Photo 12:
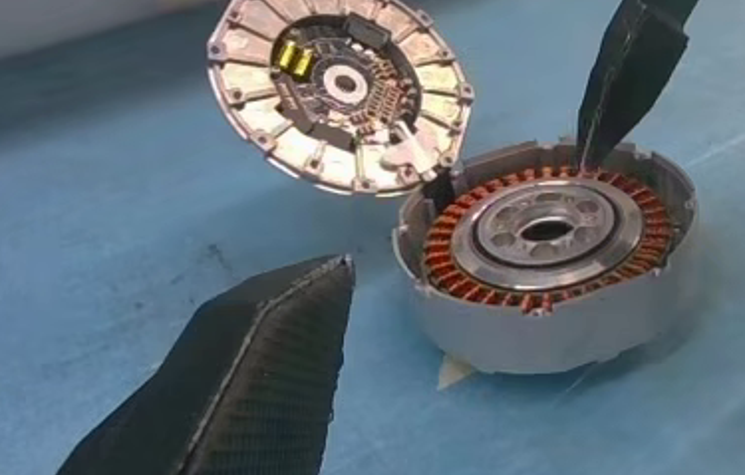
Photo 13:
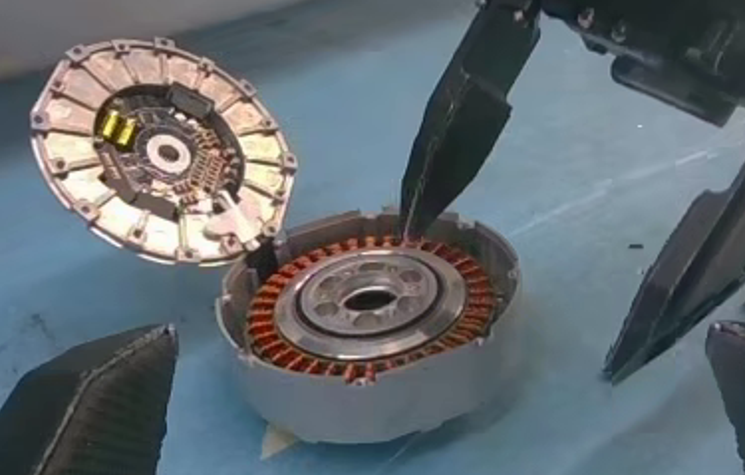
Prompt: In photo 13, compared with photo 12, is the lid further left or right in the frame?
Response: Left.

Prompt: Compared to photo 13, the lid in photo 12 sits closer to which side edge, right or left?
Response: Right.

